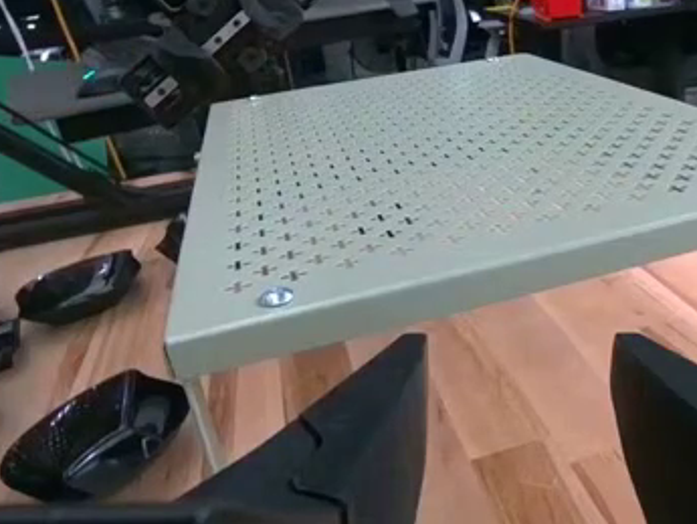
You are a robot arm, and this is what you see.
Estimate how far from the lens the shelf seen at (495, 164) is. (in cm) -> 25.5
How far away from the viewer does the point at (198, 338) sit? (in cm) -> 17.3
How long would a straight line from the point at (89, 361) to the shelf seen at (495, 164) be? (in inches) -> 13.5
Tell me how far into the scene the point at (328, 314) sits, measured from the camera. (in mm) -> 176
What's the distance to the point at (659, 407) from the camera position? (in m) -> 0.079
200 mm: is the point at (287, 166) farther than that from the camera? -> Yes.
